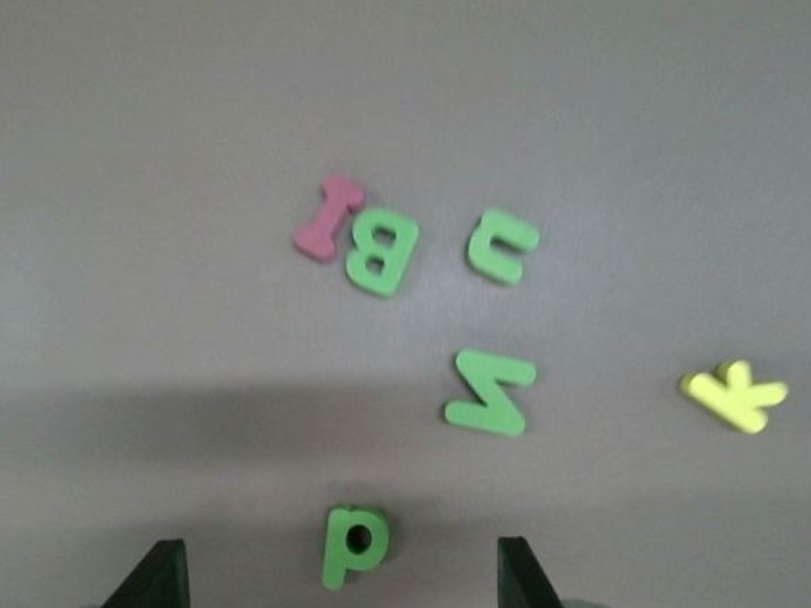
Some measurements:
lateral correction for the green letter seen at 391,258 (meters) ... right by 0.016
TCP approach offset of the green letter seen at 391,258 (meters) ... 0.063
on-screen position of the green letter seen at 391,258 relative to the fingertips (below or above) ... above
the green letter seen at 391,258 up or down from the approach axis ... up
